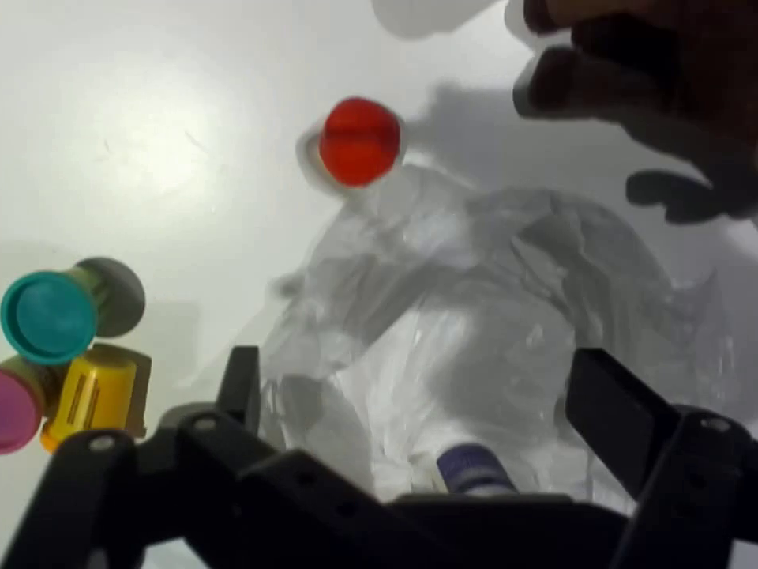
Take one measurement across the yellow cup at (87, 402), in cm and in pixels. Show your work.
True size ≈ 4.1 cm
Edge pixels: (62, 392), (127, 420)
Apparent size = √((127 − 62)² + (420 − 392)²) = 71 px
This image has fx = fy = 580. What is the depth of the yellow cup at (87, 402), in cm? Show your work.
Distance from the camera = focal length × true size ÷ apparent size = 580 × 4.1 ÷ 71 = 33.5 cm
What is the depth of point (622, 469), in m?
0.13
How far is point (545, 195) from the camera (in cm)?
30.4
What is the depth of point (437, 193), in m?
0.31
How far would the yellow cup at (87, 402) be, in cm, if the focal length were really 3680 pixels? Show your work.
Distance from the camera = focal length × true size ÷ apparent size = 3680 × 4.1 ÷ 71 = 212.5 cm
